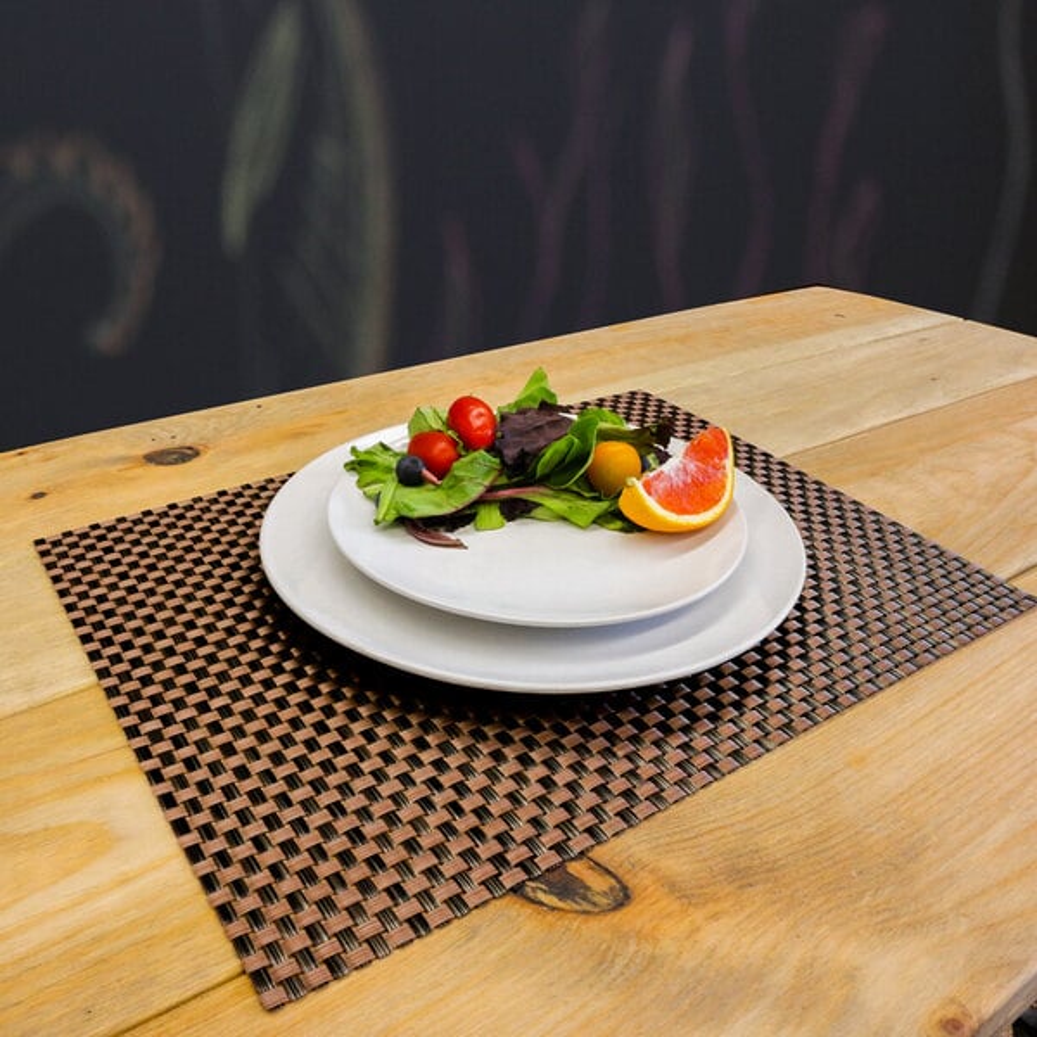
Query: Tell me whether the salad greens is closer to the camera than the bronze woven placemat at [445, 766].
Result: no
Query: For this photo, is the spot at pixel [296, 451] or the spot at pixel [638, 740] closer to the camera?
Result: the spot at pixel [638, 740]
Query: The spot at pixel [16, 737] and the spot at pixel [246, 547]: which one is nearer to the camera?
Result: the spot at pixel [16, 737]
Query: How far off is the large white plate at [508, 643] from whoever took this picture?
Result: 34.9 in
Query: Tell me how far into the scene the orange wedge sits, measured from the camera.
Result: 37.5 in
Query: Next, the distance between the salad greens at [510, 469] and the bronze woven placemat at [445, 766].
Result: 7.8 in
